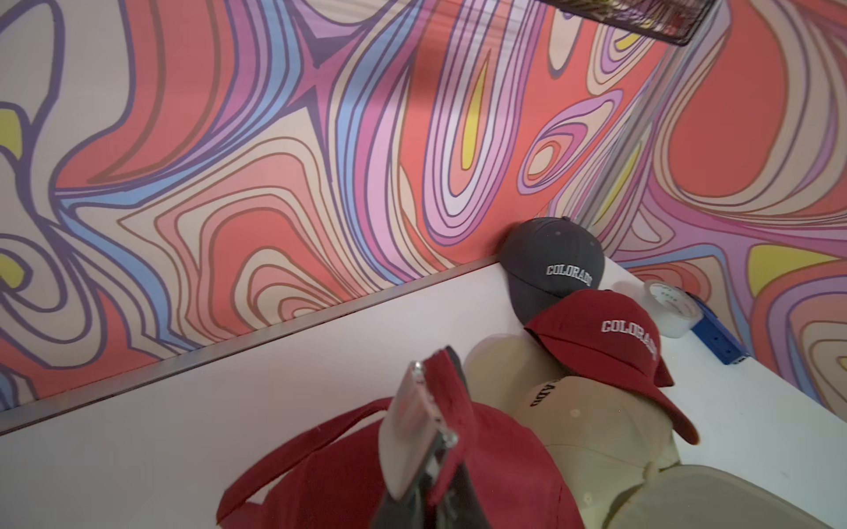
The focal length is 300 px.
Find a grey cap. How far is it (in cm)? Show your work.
Location: (549, 261)
Edge pixels: (507, 282), (595, 237)
Span in the image = √((595 − 507)² + (282 − 237)²) = 99 px
Real span ≈ 16.9 cm
Distance = focal length × real span / span in the image = 300 × 16.9 / 99 = 51.2 cm
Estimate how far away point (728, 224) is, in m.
0.580
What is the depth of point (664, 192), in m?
0.657
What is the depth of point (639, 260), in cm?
72.3
